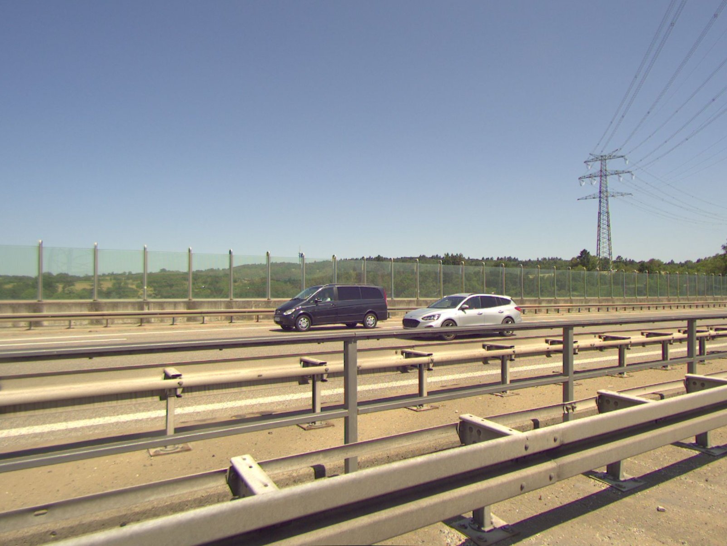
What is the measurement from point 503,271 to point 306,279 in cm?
1601

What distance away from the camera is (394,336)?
1432 cm

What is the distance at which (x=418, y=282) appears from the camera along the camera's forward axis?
29.2m

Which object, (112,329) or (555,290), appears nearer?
(112,329)

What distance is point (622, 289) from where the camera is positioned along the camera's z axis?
4152 centimetres

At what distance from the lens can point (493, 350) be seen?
217 inches

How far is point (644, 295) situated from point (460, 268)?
2385cm

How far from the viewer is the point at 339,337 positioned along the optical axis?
13.9 metres

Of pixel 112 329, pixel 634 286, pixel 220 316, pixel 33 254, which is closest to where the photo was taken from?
pixel 112 329

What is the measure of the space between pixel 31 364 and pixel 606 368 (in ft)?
35.2

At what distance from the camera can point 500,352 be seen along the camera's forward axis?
592cm

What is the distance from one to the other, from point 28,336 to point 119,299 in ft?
18.6

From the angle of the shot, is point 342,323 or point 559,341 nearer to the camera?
point 559,341

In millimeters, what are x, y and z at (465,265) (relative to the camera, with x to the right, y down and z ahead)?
(7239, -478, 31529)

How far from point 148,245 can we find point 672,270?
49.7 meters

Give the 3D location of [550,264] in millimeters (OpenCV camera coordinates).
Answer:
(15301, -661, 36647)

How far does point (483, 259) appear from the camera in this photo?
3233cm

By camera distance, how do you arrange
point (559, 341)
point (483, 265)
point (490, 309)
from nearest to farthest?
point (559, 341) < point (490, 309) < point (483, 265)

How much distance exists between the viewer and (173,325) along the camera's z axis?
19674 millimetres

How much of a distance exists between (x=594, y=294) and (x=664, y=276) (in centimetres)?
1248

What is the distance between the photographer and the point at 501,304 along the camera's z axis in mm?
15659

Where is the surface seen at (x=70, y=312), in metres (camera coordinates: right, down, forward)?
(-12.04, 1.55, 18.43)
